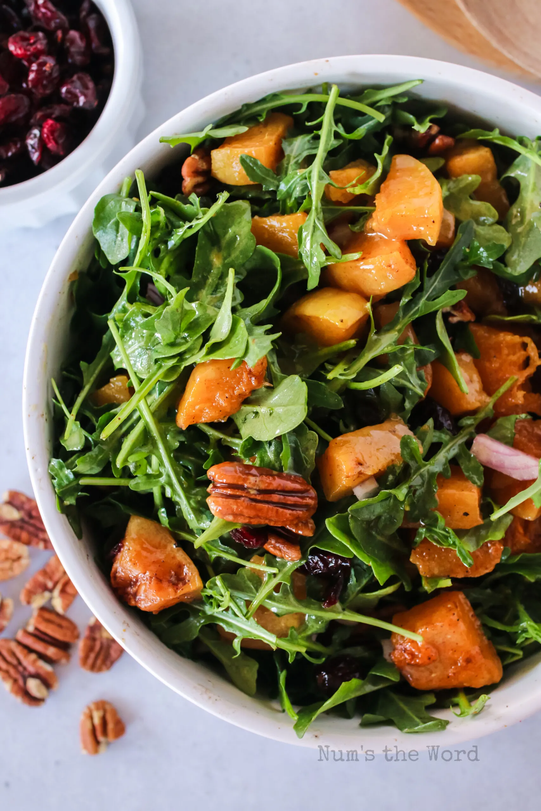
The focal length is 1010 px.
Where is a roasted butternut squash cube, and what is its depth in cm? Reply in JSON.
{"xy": [444, 646], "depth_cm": 29.5}
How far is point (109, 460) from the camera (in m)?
0.296
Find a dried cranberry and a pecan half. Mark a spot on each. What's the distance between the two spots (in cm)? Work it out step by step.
Dried cranberry: pixel (337, 672), depth ≈ 30.1 cm
Pecan half: pixel (260, 495), depth ≈ 27.2 cm
Offset across the image ≈ 6.0 cm
Depth offset = 30.1 − 27.2 = 2.9 cm
Total distance = √(offset across the image² + depth offset²) = √(6.0² + 2.9²) = 6.7 cm
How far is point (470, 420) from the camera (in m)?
0.294
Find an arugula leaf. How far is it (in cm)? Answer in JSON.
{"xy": [273, 410], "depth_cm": 27.2}
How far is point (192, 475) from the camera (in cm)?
29.4
